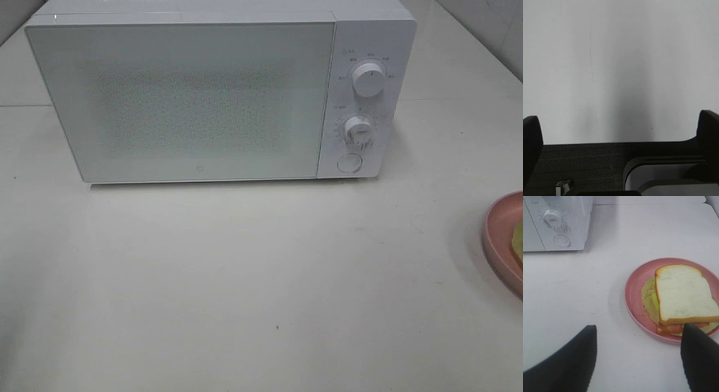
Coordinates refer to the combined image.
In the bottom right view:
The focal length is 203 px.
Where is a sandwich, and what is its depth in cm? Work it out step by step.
Position in the image: (684, 298)
Edge pixels: (649, 317), (709, 287)
Span in pixels = sqrt((709 - 649)**2 + (317 - 287)**2) = 67 px
Actual span ~ 12.7 cm
Depth = focal length * actual span / span in pixels = 203 * 12.7 / 67 = 38.5 cm
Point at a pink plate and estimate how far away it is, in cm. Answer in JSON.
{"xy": [635, 283], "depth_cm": 44.5}
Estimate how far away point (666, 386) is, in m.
0.33
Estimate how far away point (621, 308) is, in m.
0.42
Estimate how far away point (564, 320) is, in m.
0.40
